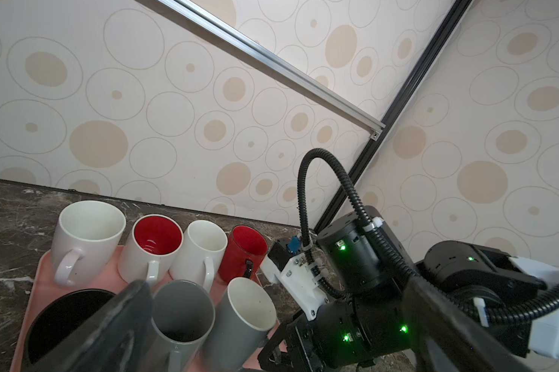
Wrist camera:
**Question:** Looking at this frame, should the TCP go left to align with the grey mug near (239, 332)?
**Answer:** Yes.

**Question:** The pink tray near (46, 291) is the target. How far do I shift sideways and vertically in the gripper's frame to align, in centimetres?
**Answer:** Shift 31.6 cm left and 23.2 cm down.

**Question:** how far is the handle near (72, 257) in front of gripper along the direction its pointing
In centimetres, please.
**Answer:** That'd be 16.9 cm.

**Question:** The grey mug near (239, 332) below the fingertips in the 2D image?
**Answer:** Yes.

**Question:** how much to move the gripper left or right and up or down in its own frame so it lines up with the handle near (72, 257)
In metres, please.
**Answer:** You'd move 0.252 m left and 0.164 m down.

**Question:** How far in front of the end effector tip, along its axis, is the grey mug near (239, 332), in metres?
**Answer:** Looks like 0.126 m.

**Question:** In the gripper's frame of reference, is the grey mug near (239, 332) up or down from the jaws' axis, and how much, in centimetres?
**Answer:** Move the gripper 24.2 cm down.

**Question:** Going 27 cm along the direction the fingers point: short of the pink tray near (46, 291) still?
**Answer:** No.

